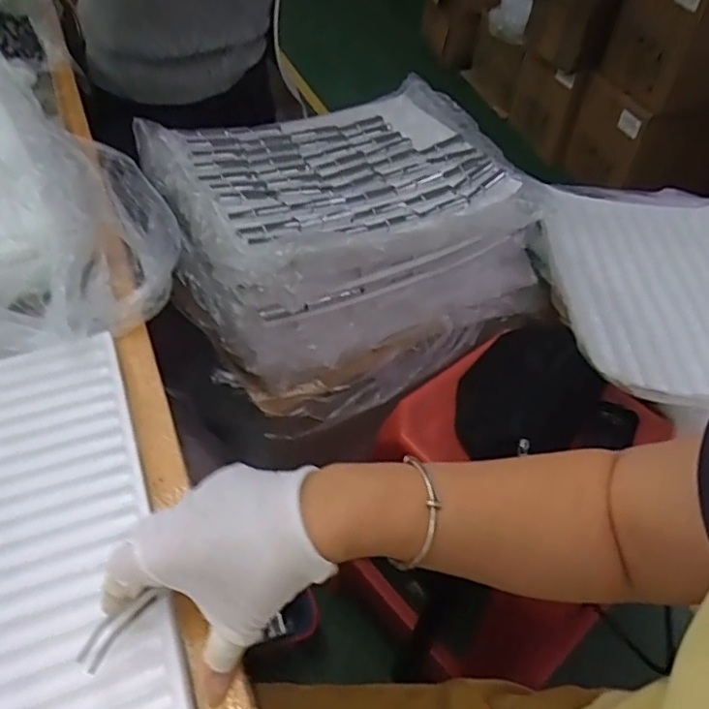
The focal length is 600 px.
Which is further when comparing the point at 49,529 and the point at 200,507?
the point at 49,529

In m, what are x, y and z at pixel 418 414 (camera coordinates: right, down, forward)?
(0.079, 0.073, 0.739)

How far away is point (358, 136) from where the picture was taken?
898mm

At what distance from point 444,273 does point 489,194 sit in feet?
0.403

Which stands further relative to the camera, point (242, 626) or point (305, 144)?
point (305, 144)

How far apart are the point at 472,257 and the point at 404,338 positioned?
149mm

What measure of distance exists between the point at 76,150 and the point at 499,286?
22.79 inches

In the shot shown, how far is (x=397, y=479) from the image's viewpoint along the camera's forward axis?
1.136ft

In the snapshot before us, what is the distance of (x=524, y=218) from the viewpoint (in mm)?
805

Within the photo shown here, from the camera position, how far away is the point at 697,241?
3.166 feet

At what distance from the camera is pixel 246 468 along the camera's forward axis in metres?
0.371

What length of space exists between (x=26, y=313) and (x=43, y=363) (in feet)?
0.184

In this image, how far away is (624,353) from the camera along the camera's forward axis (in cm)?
73.8

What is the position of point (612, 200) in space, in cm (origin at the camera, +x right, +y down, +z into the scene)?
(42.9, -25.7, 99.9)

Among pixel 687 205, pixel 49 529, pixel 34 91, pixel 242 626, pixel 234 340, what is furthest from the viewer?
pixel 687 205

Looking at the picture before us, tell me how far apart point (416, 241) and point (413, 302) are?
0.316ft

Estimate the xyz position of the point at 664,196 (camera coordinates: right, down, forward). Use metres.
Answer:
(0.531, -0.271, 1.028)

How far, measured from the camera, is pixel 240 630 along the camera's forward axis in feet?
1.066

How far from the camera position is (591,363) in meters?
0.712

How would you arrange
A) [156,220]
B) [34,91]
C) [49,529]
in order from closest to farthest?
[49,529] → [156,220] → [34,91]

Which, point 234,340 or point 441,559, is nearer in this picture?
point 441,559

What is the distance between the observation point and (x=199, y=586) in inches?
12.65

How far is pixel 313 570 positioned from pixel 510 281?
2.220 feet
